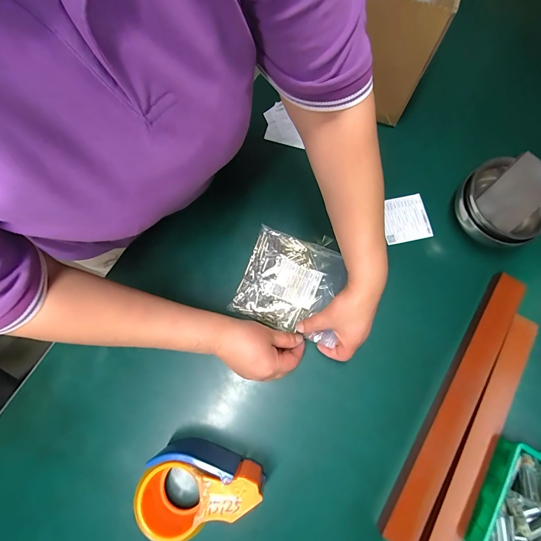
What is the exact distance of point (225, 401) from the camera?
1.378ft

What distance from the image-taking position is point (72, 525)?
0.39 metres

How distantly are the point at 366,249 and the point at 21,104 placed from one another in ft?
0.94

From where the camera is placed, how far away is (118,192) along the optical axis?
0.752ft

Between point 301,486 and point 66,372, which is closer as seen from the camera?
point 301,486

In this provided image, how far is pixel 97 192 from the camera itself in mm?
217

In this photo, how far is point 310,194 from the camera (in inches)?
18.96

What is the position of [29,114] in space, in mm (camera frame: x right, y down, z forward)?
(-128, -84, 170)

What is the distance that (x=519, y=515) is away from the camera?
1.038 feet

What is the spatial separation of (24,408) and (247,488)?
12.95 inches

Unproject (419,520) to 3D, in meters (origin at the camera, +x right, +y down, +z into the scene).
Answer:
(0.190, 0.315, 0.344)

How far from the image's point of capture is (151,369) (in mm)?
433

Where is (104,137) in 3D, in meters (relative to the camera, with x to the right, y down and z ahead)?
(-0.109, -0.088, 0.205)

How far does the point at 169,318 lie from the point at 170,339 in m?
0.02

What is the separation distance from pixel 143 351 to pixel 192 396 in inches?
3.81

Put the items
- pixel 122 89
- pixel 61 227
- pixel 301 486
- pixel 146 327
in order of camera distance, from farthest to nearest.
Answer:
pixel 301 486 → pixel 146 327 → pixel 61 227 → pixel 122 89

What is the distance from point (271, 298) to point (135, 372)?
220 millimetres

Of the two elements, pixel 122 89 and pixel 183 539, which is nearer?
pixel 122 89

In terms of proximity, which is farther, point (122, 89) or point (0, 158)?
point (122, 89)

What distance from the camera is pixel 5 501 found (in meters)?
0.41

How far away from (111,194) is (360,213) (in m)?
0.23

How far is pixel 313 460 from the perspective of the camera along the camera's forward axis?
39.8cm

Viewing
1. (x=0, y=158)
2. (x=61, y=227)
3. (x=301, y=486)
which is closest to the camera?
(x=0, y=158)
